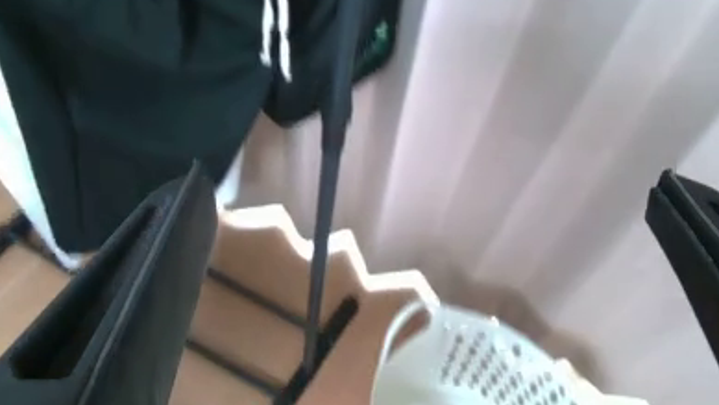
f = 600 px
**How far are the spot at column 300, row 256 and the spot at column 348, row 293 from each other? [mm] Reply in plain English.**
About 151 mm.

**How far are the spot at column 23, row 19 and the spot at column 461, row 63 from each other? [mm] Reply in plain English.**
About 527 mm.

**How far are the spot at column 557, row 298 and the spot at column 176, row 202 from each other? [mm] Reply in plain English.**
About 1081 mm.

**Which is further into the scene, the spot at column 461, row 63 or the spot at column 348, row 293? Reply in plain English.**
The spot at column 348, row 293 is deeper.

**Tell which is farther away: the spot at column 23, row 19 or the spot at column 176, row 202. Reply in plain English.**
The spot at column 23, row 19 is the more distant one.

